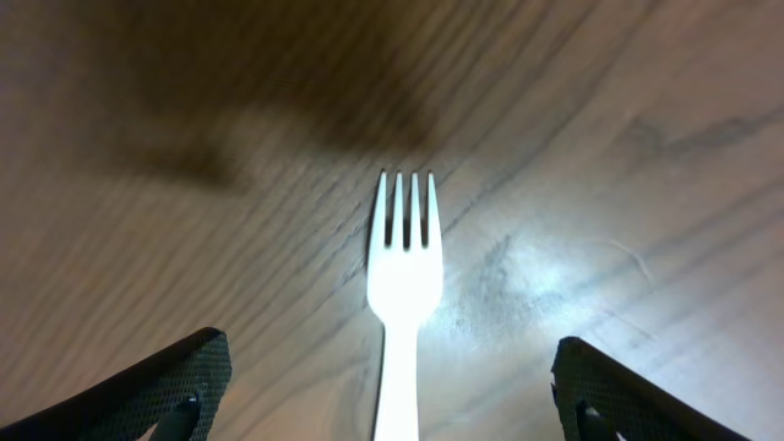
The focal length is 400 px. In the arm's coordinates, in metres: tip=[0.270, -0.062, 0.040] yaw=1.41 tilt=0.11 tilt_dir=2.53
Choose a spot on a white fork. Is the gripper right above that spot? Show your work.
White fork: pixel (404, 268)
Spot straight below the gripper: (382, 271)
Gap right in the image: about 0.008 m
Gap up in the image: about 0.001 m
Image right, in the arm's axes = (cos(yaw), sin(yaw)) = (cos(1.41), sin(1.41)) = (0.160, 0.987)
Image up, in the arm's axes = (-sin(yaw), cos(yaw)) = (-0.987, 0.160)
Move = gap right * image right + gap up * image up = 0.008 * (0.160, 0.987) + 0.001 * (-0.987, 0.160) = (0.000, 0.008) m
Goal = tip + move = (0.270, -0.062) + (0.000, 0.008) = (0.270, -0.054) m
Length of the move = sqrt(0.000^2 + 0.008^2) = 0.008 m
Lined up (within 0.02 m)? 0.008 < 0.02, so yes
